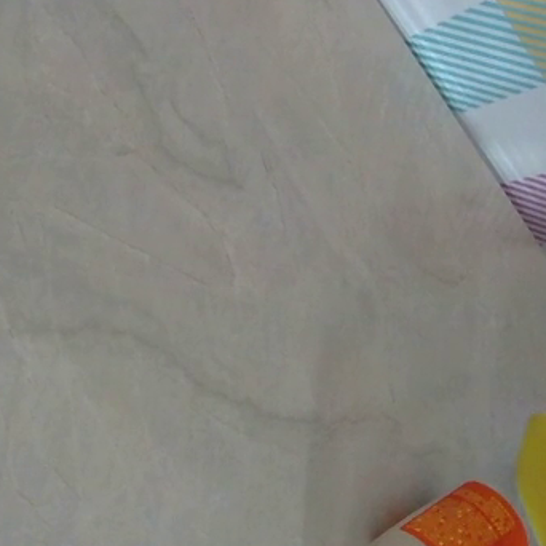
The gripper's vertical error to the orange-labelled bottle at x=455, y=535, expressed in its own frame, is 10.6 in down.
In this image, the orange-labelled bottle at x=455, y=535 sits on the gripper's right.
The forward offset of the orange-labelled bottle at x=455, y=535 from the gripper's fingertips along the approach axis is 7.2 in.
